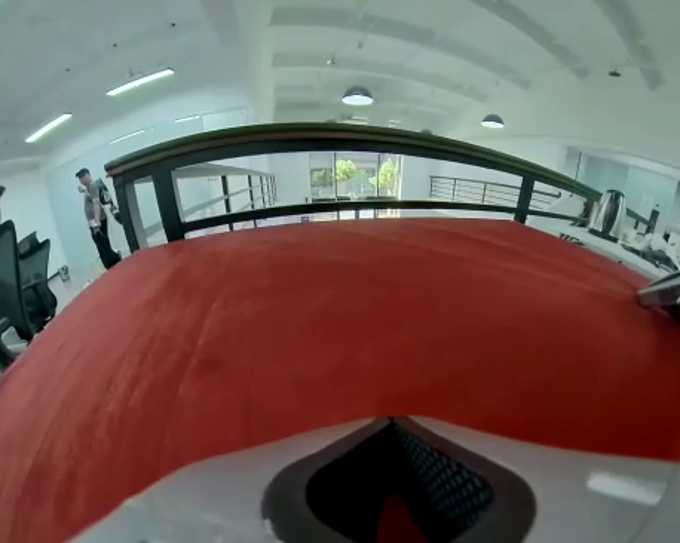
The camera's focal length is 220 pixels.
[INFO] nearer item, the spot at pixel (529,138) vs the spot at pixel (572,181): The spot at pixel (572,181)
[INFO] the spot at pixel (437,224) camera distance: 59 centimetres
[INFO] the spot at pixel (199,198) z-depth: 457 centimetres
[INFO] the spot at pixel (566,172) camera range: 367 centimetres
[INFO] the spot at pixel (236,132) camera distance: 56 centimetres
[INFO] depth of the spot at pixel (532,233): 56 centimetres
